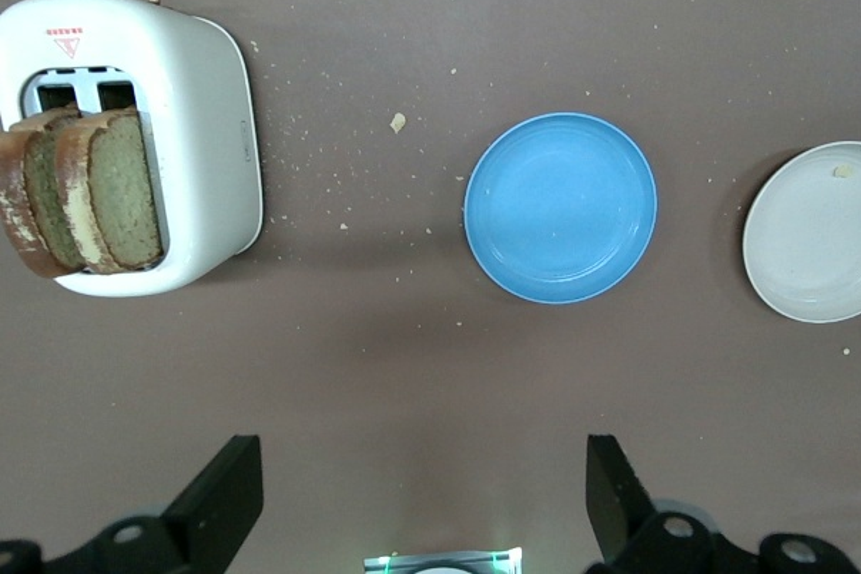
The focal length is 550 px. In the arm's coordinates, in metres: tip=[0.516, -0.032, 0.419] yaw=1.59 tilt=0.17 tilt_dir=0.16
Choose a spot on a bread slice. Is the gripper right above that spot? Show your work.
Bread slice: at (103, 168)
Spot straight below the gripper: (439, 193)
Gap right in the picture ≈ -0.213 m
Gap up in the picture ≈ 0.060 m
Picture right, in the arm's axes = (cos(yaw), sin(yaw)) = (cos(1.59), sin(1.59)) = (-0.019, 1.000)
Picture up, in the arm's axes = (-sin(yaw), cos(yaw)) = (-1.000, -0.019)
Move = gap right × picture right + gap up × picture up = -0.213 × (-0.019, 1.000) + 0.060 × (-1.000, -0.019) = (-0.056, -0.214) m
Goal = tip + move = (0.516, -0.032) + (-0.056, -0.214) = (0.460, -0.246) m
Length of the move = √((-0.056)² + (-0.214)²) = 0.221 m
Lined up (within 0.02 m)? 0.221 ≥ 0.02, so no
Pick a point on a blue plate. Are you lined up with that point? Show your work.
Blue plate: at (562, 204)
Spot straight below the gripper: (439, 193)
Gap right in the picture ≈ 0.128 m
Gap up in the picture ≈ -0.015 m
Picture right, in the arm's axes = (cos(yaw), sin(yaw)) = (cos(1.59), sin(1.59)) = (-0.019, 1.000)
Picture up, in the arm's axes = (-sin(yaw), cos(yaw)) = (-1.000, -0.019)
Move = gap right × picture right + gap up × picture up = 0.128 × (-0.019, 1.000) + (-0.015) × (-1.000, -0.019) = (0.013, 0.128) m
Goal = tip + move = (0.516, -0.032) + (0.013, 0.128) = (0.529, 0.096) m
Length of the move = √(0.013² + 0.128²) = 0.129 m
Lined up (within 0.02 m)? 0.129 ≥ 0.02, so no
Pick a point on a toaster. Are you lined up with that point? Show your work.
Toaster: at (96, 50)
Spot straight below the gripper: (439, 193)
Gap right in the picture ≈ -0.235 m
Gap up in the picture ≈ 0.137 m
Picture right, in the arm's axes = (cos(yaw), sin(yaw)) = (cos(1.59), sin(1.59)) = (-0.019, 1.000)
Picture up, in the arm's axes = (-sin(yaw), cos(yaw)) = (-1.000, -0.019)
Move = gap right × picture right + gap up × picture up = -0.235 × (-0.019, 1.000) + 0.137 × (-1.000, -0.019) = (-0.133, -0.238) m
Goal = tip + move = (0.516, -0.032) + (-0.133, -0.238) = (0.383, -0.270) m
Length of the move = √((-0.133)² + (-0.238)²) = 0.273 m
Lined up (within 0.02 m)? 0.273 ≥ 0.02, so no
